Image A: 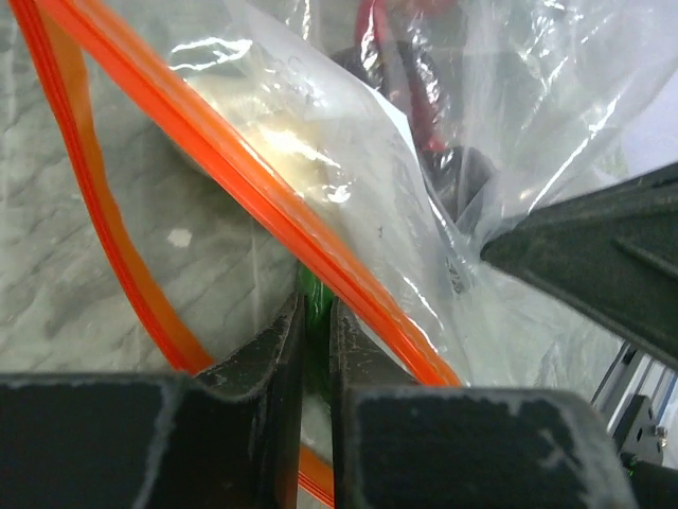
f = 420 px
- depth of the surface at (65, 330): 11.6 cm
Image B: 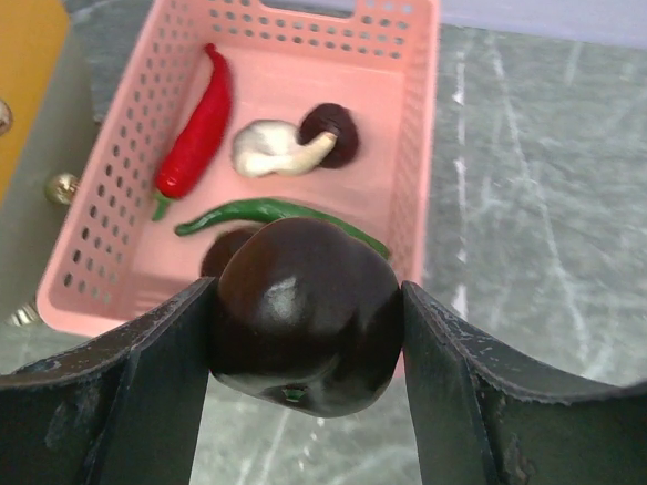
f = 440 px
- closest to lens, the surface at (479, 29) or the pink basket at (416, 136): The pink basket at (416, 136)
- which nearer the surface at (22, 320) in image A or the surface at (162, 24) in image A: The surface at (22, 320) in image A
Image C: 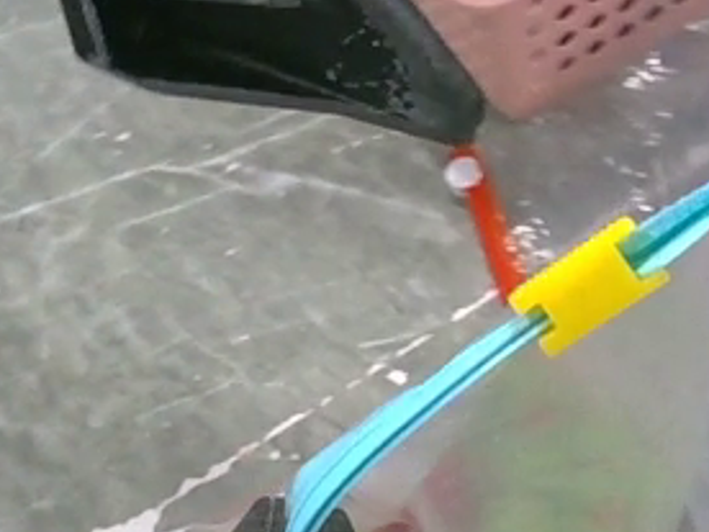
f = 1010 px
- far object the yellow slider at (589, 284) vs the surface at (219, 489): The surface at (219, 489)
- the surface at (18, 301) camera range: 48.3 cm
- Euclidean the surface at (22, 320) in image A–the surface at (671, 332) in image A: 17.9 cm
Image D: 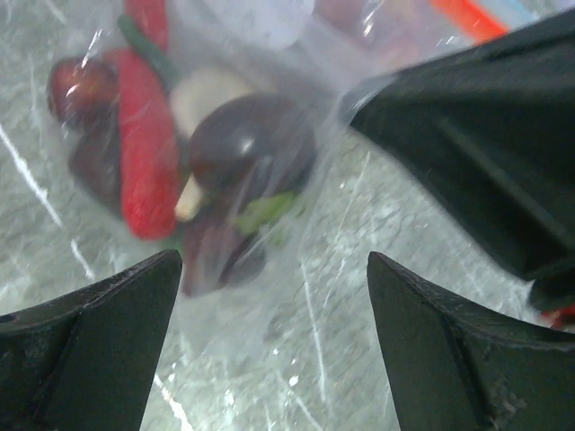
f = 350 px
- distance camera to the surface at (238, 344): 27.8 cm
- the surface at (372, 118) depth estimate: 11.1 cm
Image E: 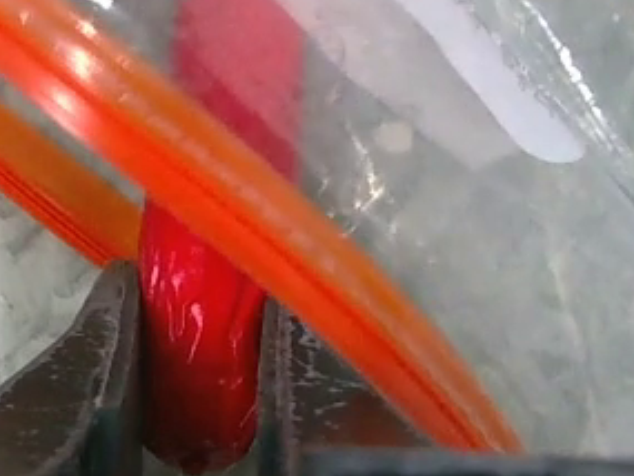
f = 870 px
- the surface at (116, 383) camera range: 9.8 cm
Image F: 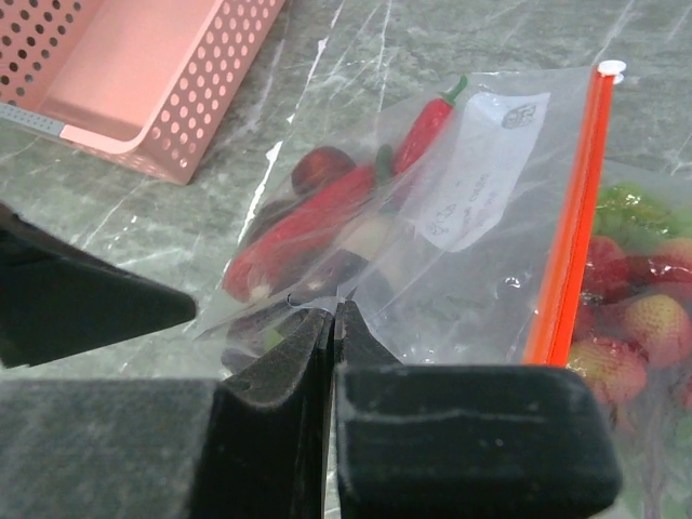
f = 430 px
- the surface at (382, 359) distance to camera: 9.1 cm
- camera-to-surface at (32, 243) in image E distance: 15.0 cm
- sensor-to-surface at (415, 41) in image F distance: 39.2 cm
